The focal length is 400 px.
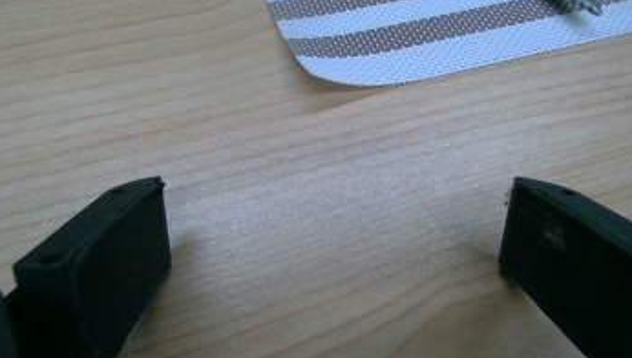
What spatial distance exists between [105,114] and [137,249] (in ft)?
0.20

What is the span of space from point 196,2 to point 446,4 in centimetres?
9.1

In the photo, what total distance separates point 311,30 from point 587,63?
9.4cm

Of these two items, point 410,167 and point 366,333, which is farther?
point 410,167

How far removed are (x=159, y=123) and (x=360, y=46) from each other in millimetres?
70

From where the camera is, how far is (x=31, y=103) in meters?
0.12

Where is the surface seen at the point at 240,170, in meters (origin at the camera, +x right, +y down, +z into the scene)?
(-0.021, -0.002, 0.110)

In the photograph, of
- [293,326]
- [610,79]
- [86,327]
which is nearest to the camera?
[86,327]

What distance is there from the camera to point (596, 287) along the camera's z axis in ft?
0.23

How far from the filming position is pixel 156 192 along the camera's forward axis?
79 mm

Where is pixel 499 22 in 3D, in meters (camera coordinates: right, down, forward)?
(0.065, -0.056, 0.143)

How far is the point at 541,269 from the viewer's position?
82 millimetres

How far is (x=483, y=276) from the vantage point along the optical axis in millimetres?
101

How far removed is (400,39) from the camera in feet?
0.45

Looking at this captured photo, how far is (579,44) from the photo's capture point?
0.463ft

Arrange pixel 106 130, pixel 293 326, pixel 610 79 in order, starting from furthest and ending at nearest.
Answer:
pixel 610 79 > pixel 106 130 > pixel 293 326

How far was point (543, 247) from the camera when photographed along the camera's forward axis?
0.265ft

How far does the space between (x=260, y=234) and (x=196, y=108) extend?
0.04 m

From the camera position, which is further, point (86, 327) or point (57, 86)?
point (57, 86)

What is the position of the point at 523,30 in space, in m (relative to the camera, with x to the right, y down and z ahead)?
(0.073, -0.053, 0.142)

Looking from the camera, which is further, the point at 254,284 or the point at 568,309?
the point at 254,284

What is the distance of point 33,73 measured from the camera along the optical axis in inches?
4.78

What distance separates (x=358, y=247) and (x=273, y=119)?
4.6 cm
